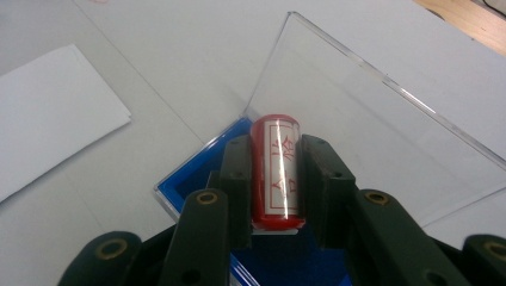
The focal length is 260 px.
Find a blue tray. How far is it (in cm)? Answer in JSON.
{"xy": [285, 260], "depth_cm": 16.1}
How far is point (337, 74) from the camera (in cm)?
24.5
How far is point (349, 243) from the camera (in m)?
0.075
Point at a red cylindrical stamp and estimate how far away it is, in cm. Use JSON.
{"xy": [275, 134], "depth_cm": 10.3}
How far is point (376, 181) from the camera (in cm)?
20.3
